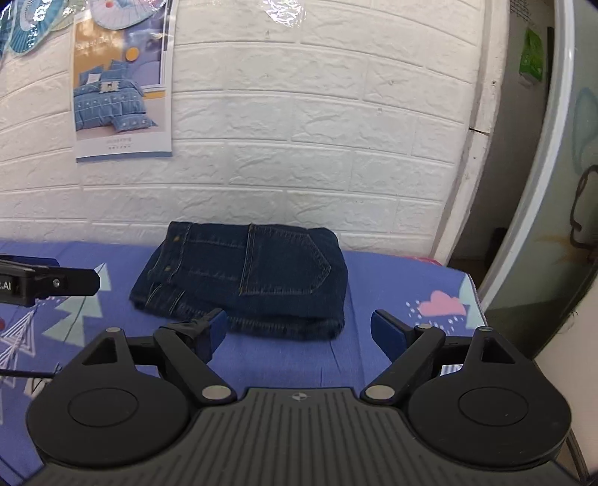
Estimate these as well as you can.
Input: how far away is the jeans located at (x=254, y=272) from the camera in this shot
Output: approximately 13 in
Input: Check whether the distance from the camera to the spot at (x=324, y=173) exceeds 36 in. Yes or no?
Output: no
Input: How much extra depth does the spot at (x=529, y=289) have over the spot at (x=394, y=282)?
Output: approximately 7 in
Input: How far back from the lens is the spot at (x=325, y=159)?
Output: approximately 16 in
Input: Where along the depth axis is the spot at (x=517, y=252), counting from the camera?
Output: approximately 18 in
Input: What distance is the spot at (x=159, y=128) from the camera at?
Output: approximately 14 in
